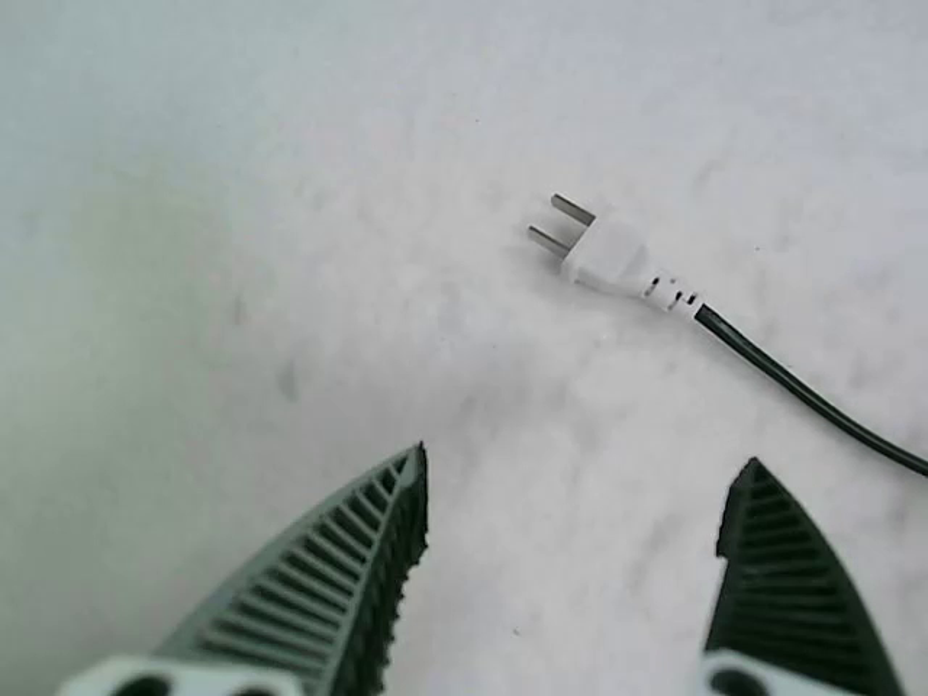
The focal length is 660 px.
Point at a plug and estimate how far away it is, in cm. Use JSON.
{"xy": [606, 260], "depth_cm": 16.5}
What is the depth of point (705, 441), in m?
0.162
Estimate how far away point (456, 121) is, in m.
0.184
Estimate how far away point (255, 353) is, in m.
0.170
